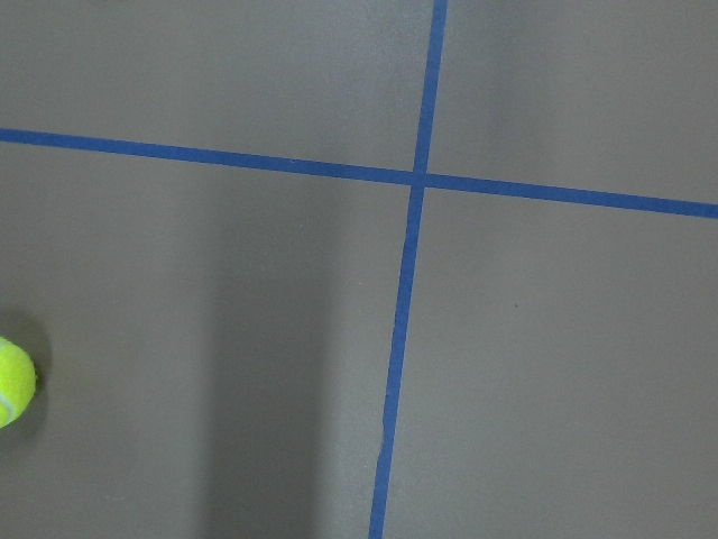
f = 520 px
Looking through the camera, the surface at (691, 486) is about 375 mm away.
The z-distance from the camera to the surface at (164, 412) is 393 mm.
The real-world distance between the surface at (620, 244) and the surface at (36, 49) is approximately 468 mm.
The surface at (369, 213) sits 386 mm from the camera.
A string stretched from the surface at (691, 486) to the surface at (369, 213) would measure 308 mm.
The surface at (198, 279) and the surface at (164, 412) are 105 mm apart.
